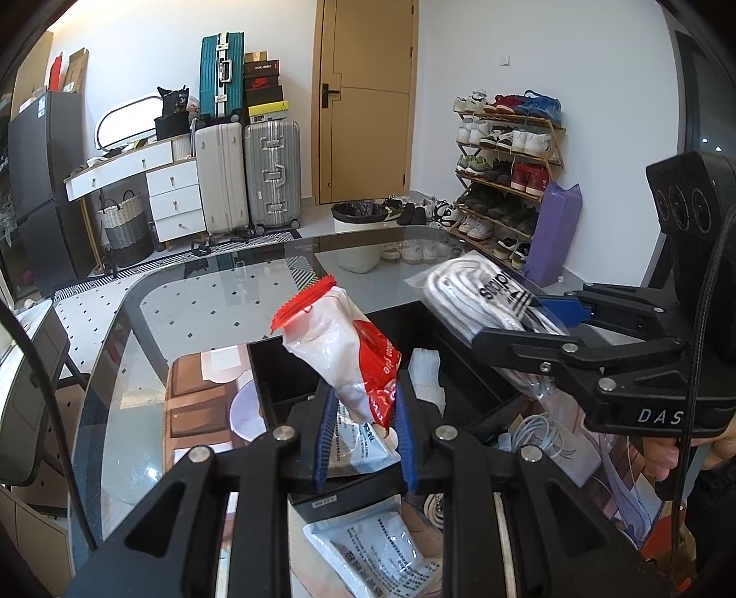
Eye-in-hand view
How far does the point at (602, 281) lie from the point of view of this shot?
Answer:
111.1 centimetres
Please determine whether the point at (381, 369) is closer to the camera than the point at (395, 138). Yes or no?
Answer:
yes
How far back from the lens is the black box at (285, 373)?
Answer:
20.7 centimetres
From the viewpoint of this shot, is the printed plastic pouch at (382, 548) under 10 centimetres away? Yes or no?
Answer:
no
